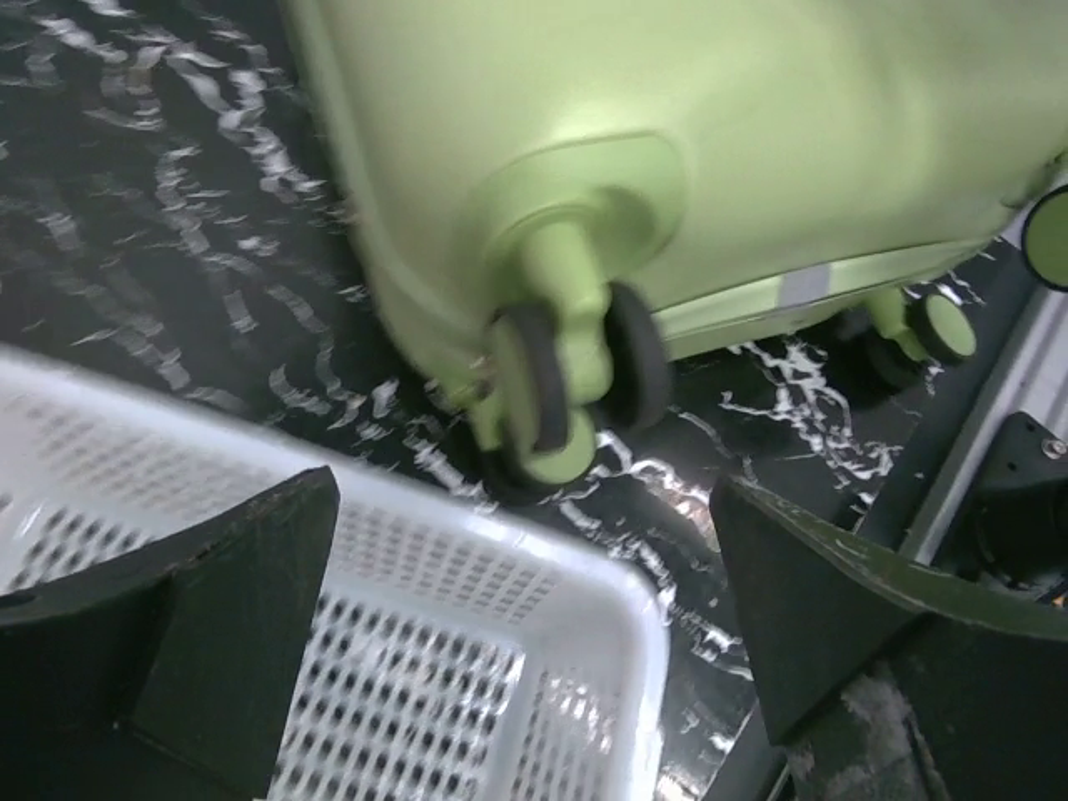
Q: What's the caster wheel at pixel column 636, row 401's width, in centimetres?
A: 2.0cm
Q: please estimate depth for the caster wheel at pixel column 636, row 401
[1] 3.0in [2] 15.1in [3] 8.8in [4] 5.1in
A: [3]
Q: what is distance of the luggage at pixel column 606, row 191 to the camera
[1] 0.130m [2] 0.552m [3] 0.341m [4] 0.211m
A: [4]
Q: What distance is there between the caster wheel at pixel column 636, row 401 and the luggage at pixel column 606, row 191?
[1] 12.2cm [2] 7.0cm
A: [2]
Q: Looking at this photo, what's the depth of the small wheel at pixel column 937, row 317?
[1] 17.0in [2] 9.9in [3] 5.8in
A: [1]
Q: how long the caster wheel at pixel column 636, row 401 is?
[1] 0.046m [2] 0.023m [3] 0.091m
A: [1]
